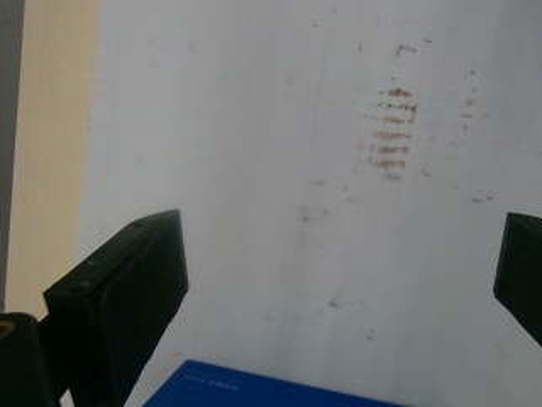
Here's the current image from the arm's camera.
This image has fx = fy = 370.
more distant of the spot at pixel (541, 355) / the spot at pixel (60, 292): the spot at pixel (541, 355)
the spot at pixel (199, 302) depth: 34 cm
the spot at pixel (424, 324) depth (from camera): 29 cm
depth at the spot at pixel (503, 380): 29 cm
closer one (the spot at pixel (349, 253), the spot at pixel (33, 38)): the spot at pixel (349, 253)
